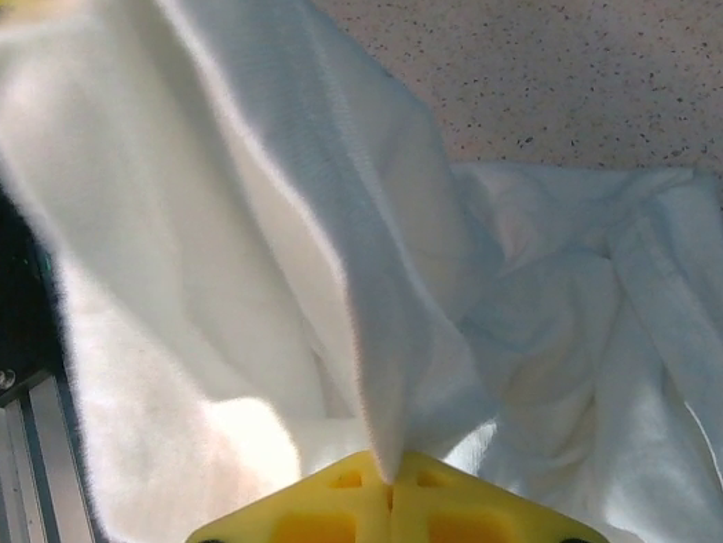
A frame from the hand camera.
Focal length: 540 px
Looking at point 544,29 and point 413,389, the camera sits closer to point 413,389.
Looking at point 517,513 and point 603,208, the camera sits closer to point 517,513.
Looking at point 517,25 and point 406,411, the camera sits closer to point 406,411.
